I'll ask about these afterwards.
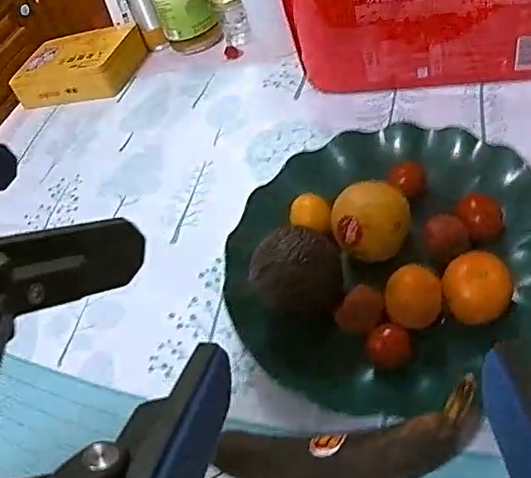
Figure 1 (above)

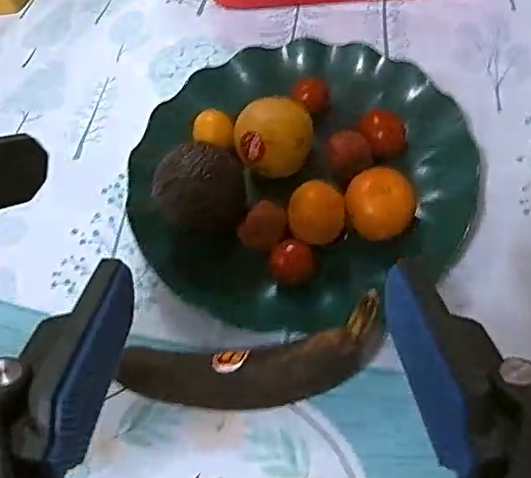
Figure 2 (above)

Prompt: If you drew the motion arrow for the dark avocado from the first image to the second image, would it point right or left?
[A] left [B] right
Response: [A] left

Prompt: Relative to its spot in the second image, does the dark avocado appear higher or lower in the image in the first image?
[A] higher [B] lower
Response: [B] lower

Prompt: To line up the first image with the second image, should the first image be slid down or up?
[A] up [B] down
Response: [A] up

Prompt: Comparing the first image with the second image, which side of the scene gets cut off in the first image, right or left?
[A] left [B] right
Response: [B] right

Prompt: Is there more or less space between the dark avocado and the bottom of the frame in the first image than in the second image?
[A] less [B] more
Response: [A] less

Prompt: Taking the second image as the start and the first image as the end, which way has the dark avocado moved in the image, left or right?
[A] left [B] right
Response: [B] right

